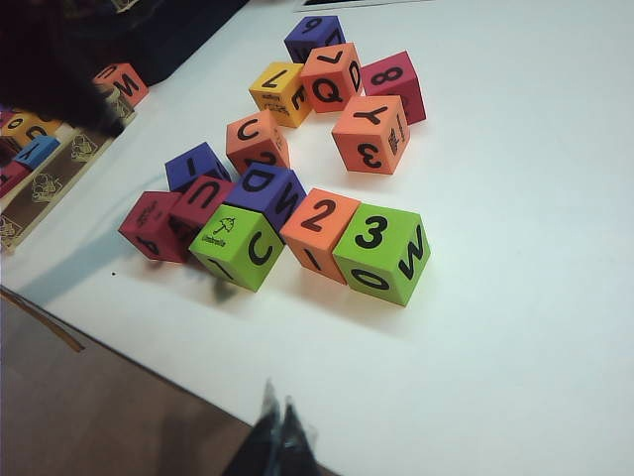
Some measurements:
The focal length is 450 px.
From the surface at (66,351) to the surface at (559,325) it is 160.6 cm.
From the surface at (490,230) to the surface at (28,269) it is 51.9 cm.
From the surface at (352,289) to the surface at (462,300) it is 8.5 cm.
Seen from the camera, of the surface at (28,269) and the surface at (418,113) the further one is the surface at (28,269).
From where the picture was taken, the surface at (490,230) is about 35.0 cm away.
